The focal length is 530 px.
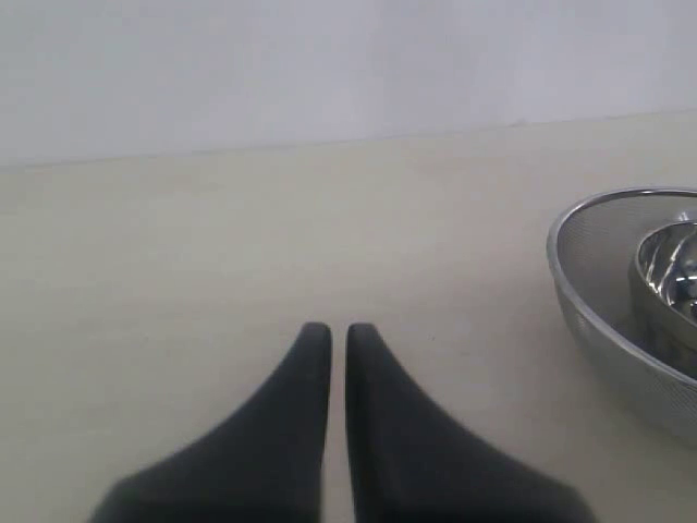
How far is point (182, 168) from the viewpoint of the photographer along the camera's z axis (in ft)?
2.000

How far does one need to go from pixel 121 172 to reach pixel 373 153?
0.287 metres

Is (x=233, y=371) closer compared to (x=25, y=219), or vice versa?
(x=233, y=371)

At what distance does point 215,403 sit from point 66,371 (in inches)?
4.17

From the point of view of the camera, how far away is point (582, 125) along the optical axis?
685 mm

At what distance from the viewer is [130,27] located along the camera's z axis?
0.569 m

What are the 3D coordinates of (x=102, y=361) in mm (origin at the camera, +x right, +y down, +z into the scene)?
(-159, 81, 355)

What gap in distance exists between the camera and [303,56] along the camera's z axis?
61.1 cm

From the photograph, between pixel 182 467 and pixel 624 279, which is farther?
pixel 624 279

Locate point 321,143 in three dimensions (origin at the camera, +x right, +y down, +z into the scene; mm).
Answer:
(-30, -117, 667)

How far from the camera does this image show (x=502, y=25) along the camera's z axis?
63.0cm

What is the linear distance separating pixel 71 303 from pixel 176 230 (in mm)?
115

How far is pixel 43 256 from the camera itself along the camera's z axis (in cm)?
46.3

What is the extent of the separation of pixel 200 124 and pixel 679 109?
2.065 feet

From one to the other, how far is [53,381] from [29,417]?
0.028 m

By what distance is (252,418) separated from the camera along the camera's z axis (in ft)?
0.266

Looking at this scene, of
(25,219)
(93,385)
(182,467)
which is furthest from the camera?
(25,219)

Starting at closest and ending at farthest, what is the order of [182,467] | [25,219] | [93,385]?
[182,467]
[93,385]
[25,219]

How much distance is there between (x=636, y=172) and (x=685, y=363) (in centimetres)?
33.0

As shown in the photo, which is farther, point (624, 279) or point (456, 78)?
point (456, 78)

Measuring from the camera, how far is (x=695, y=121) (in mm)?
686

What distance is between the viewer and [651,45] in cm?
67.6

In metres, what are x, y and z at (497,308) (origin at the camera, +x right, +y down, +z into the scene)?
(0.109, 0.051, 0.387)
